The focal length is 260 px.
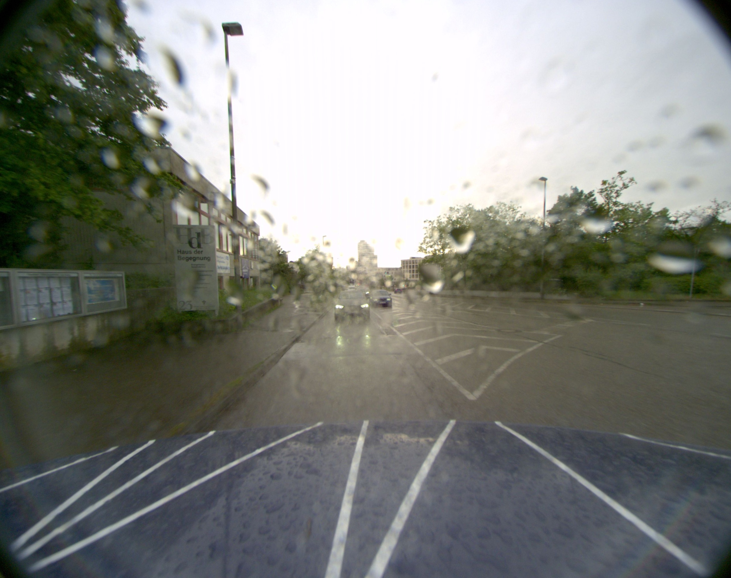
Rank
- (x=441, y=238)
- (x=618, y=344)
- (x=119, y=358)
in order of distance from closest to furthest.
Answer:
1. (x=119, y=358)
2. (x=618, y=344)
3. (x=441, y=238)

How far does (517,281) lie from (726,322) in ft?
71.1

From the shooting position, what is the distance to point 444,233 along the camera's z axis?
44.1m

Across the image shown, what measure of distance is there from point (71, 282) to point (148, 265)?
4.63m

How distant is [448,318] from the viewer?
41.4ft

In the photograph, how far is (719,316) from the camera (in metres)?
9.95

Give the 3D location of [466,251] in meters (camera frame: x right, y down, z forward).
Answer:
(14.06, -5.69, 36.23)

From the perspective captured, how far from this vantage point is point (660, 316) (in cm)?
1064

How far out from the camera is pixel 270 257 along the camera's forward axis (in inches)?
1525

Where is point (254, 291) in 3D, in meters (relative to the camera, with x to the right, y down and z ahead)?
(-7.89, 0.01, 18.07)

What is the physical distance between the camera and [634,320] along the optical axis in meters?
9.94

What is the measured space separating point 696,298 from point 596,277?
4.75 meters

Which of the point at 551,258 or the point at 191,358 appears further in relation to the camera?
the point at 551,258

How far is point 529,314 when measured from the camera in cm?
1330

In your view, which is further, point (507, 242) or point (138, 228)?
point (507, 242)

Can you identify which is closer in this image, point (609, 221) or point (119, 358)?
point (119, 358)

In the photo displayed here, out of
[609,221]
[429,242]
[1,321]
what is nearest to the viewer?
[1,321]

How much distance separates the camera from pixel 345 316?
43.0ft

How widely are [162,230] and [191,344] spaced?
528 cm

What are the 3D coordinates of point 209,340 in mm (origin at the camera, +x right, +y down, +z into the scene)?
(-5007, 1545, 8164)

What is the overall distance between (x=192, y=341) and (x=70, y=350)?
8.84 ft

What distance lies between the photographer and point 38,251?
25.9ft

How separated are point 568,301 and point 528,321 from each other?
33.5 ft
